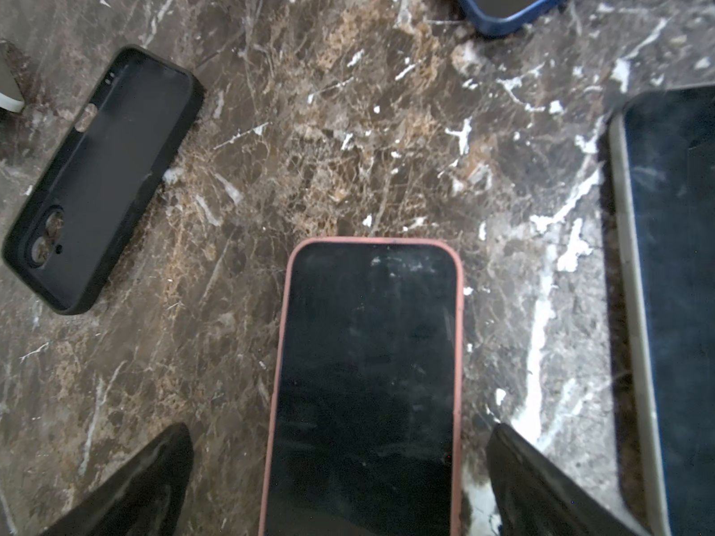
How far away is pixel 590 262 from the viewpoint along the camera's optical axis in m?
0.118

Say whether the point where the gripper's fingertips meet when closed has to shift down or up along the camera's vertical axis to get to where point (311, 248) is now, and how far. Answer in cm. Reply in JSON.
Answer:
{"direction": "up", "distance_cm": 5.9}

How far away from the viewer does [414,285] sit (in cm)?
12.0

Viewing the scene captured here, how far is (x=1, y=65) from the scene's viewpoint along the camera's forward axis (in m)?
0.208

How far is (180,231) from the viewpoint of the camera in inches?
6.33

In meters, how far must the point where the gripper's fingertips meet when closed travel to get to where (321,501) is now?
0.043

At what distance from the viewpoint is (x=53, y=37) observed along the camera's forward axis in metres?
0.210

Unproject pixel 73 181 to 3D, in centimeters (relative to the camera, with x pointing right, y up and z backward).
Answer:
(-18.0, 5.1, -17.9)

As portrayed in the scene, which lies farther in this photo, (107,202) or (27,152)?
(27,152)

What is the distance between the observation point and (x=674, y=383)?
0.100 m

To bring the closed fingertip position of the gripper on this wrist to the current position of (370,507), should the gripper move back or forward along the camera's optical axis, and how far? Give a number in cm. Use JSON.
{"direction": "forward", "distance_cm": 2.0}

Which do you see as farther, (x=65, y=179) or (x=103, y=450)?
(x=65, y=179)

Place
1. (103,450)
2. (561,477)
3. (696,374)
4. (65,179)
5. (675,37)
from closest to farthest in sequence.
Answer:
(561,477) → (696,374) → (675,37) → (103,450) → (65,179)

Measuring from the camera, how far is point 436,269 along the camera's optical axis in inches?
4.70

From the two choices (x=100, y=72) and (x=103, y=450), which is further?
(x=100, y=72)

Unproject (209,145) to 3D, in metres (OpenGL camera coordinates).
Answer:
(-0.083, 0.064, -0.164)

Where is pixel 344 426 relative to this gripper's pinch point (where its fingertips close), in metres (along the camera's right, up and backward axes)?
(0.001, -0.008, -0.026)

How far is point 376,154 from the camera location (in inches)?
5.59

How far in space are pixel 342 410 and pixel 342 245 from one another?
63 millimetres

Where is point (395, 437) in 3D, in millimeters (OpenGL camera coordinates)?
(14, -60, -115)

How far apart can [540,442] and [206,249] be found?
0.167 metres

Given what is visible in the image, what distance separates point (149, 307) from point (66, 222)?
0.083 m

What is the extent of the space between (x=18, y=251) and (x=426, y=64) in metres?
0.262

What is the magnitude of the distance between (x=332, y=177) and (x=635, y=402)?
0.457 ft

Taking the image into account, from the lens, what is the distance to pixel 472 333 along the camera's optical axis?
12.3 centimetres

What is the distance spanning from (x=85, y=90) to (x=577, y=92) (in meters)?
0.288

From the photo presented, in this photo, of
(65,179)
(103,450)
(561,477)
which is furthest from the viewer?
(65,179)
